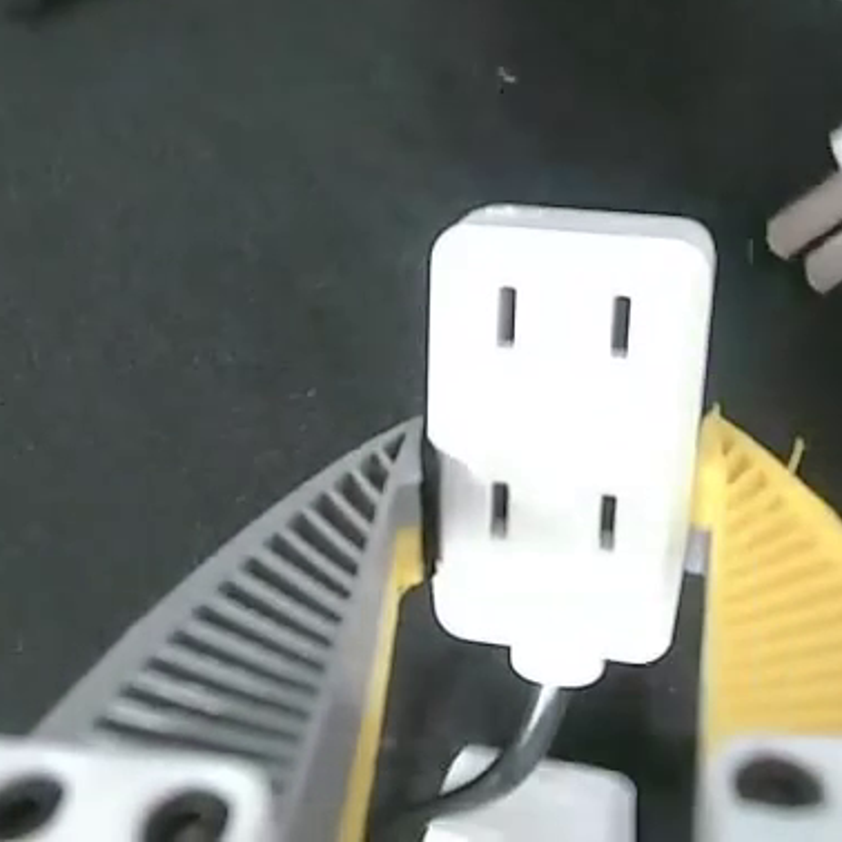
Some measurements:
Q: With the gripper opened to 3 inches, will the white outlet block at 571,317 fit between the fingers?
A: Yes
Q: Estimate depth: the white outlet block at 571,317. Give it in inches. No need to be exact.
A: 5 inches
